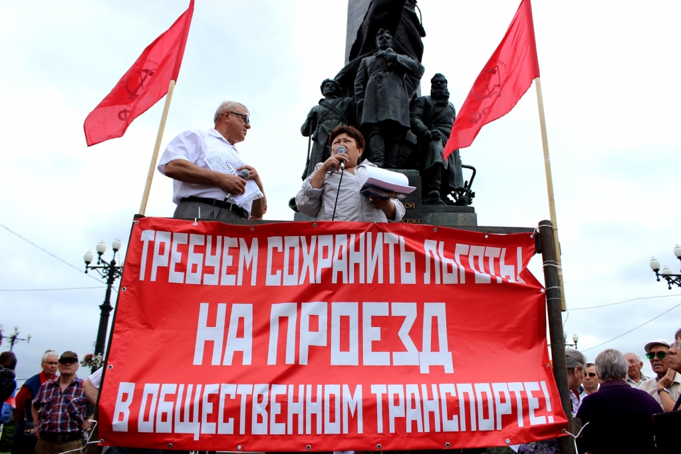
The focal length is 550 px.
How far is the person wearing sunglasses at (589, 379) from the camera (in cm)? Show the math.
Opposite edges: (587, 362), (581, 400)
True span ≈ 37.3 cm
Span in the image = √((587 - 581)² + (400 - 362)²) = 38 px
Depth = focal length · true span / span in the image = 550 · 37.3 / 38 = 539.9 cm
